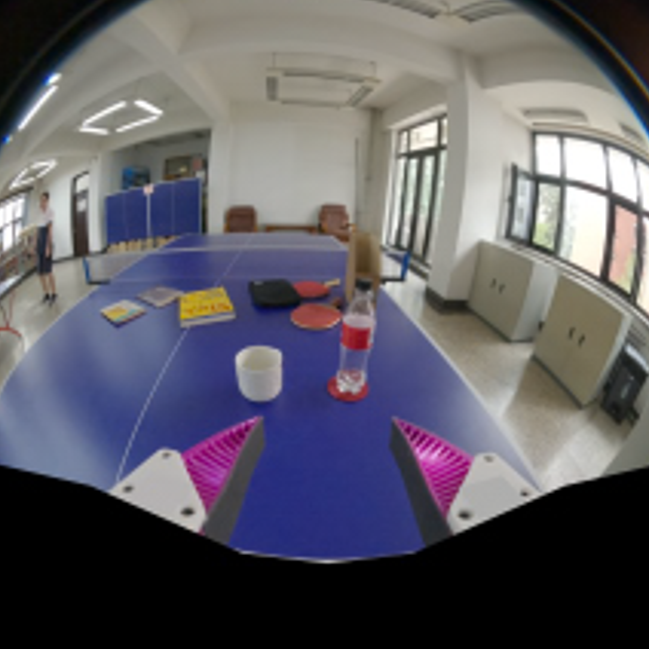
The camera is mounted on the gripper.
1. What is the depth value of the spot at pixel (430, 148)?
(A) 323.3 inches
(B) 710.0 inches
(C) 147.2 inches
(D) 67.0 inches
C
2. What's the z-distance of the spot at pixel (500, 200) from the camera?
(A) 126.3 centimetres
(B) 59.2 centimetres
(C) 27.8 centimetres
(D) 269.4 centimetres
D
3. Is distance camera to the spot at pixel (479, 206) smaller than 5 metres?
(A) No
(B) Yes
B
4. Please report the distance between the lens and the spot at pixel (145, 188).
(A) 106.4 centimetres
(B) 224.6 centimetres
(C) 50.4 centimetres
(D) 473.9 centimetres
D
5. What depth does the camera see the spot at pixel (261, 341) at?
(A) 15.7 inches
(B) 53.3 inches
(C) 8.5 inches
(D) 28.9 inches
D
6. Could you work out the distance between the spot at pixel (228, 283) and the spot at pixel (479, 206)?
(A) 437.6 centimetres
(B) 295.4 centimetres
B
